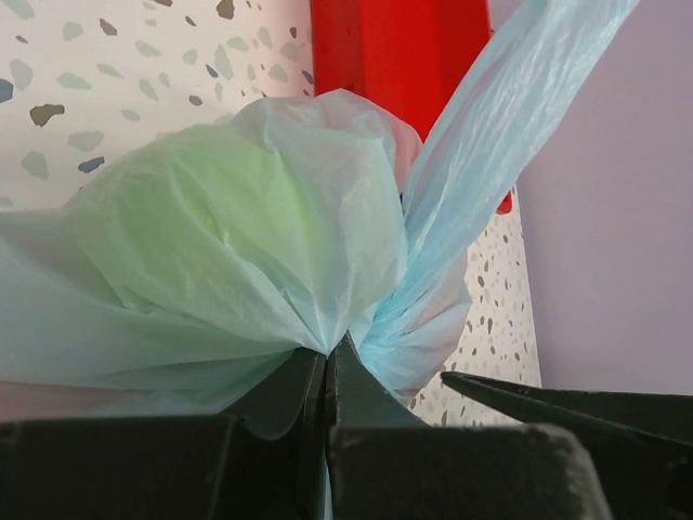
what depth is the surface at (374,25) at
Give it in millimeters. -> 492 mm
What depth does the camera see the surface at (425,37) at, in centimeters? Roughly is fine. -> 58 cm
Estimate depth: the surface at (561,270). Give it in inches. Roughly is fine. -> 30 in
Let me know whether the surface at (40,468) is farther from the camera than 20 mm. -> yes
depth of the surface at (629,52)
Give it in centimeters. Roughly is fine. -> 72 cm
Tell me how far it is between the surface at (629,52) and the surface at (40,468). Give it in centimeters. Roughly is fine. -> 93 cm
